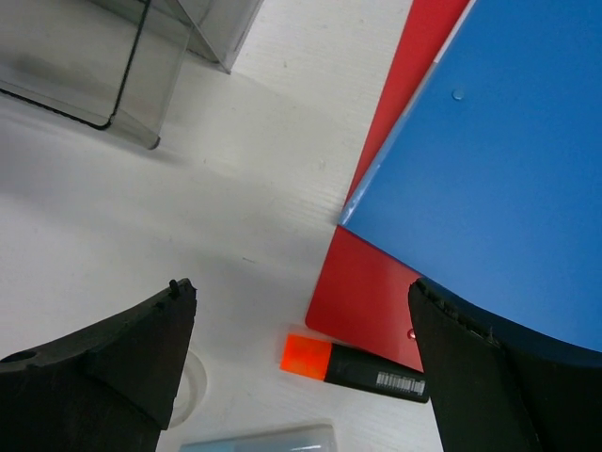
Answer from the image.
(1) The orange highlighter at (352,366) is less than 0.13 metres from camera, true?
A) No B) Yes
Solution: A
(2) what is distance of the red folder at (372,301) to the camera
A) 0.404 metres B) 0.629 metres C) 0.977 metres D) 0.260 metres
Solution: D
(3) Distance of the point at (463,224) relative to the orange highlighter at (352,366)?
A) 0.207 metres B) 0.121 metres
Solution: B
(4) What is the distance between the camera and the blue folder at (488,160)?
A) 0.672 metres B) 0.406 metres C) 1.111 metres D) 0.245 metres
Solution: D
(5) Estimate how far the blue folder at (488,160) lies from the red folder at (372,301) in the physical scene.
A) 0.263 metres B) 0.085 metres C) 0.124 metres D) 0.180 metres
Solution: C
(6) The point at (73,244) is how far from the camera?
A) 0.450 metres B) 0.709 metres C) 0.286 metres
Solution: C
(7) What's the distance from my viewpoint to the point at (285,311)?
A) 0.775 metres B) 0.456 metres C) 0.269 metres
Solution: C
